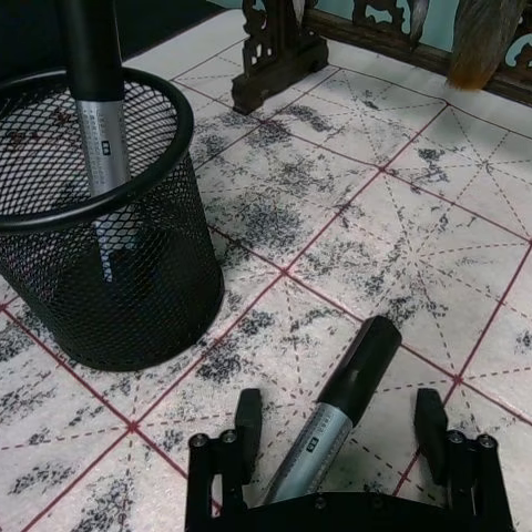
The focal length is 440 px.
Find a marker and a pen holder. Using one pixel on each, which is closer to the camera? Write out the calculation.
Marker: pixel (338, 405), depth ~ 17.1 cm
Pen holder: pixel (90, 237), depth ~ 13.4 cm
Comparison: 13.4 < 17.1
Answer: pen holder
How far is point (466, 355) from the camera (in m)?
0.202
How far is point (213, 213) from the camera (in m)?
0.257
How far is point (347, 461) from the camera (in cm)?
17.3
